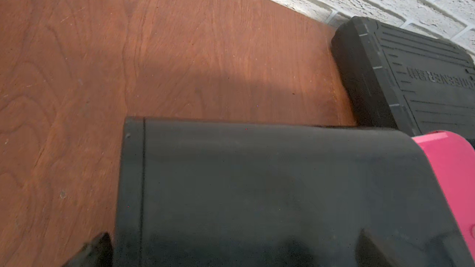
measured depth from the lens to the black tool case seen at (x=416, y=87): 41.3 cm
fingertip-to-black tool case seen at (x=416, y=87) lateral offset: right 30.2 cm
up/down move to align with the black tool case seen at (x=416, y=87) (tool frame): down 8.3 cm
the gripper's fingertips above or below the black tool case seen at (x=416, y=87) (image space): below
